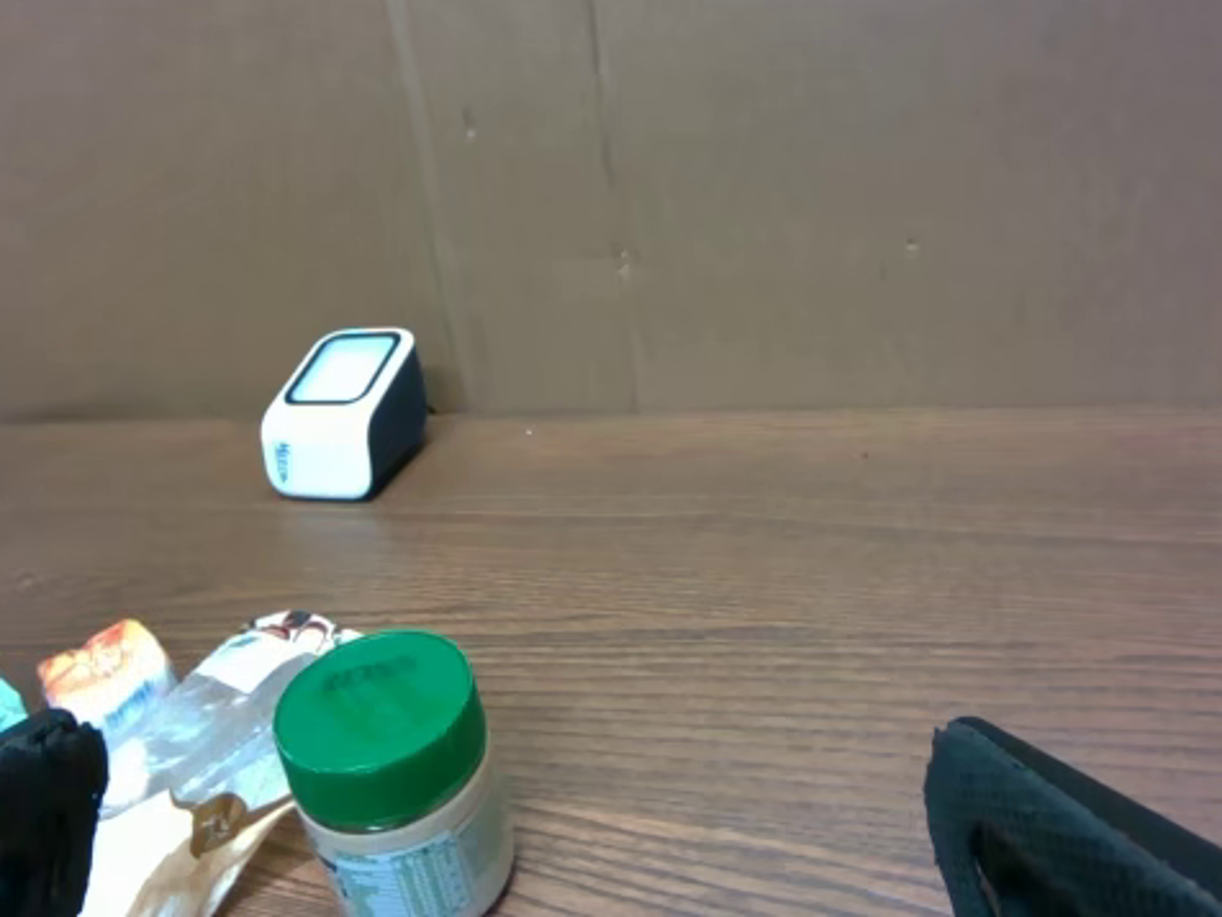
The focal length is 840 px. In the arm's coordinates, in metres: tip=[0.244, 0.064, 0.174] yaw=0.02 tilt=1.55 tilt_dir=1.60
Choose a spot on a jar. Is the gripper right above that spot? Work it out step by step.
Jar: pixel (381, 725)
Where the gripper would land: below the image
Offset right in the image ≈ -0.064 m
Offset up in the image ≈ 0.121 m
Image right, in the arm's axes = (cos(yaw), sin(yaw)) = (cos(0.02), sin(0.02)) = (1.000, 0.020)
Image up, in the arm's axes = (-sin(yaw), cos(yaw)) = (-0.020, 1.000)
Move = offset right × image right + offset up × image up = -0.064 × (1.000, 0.020) + 0.121 × (-0.020, 1.000) = (-0.066, 0.120) m
New position = tip + move = (0.244, 0.064) + (-0.066, 0.120) = (0.178, 0.184) m
Distance to move = √((-0.066)² + 0.120²) = 0.137 m
Lined up (within 0.02 m)? 0.137 ≥ 0.02, so no
